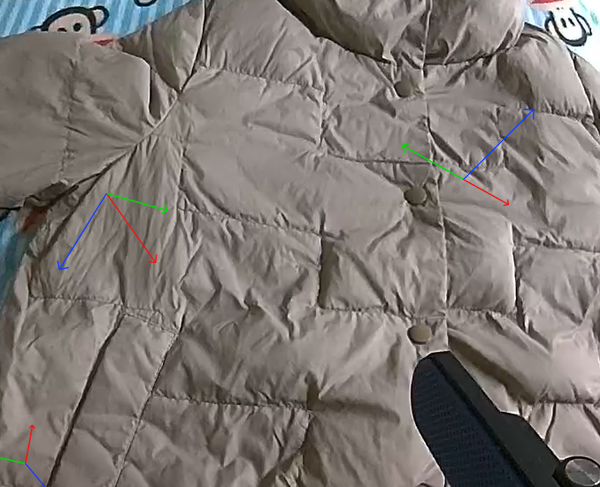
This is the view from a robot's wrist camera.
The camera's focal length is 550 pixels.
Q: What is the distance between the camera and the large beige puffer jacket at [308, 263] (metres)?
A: Estimated at 0.357 m.
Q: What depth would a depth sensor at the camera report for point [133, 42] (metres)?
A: The depth is 0.417 m.
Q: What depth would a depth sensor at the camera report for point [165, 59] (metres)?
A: Looks like 0.401 m.
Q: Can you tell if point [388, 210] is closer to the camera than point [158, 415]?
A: no
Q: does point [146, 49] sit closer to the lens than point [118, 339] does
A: no
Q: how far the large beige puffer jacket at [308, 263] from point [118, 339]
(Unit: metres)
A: About 0.131 m apart.
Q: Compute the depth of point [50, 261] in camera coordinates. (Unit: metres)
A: Maybe 0.330 m.
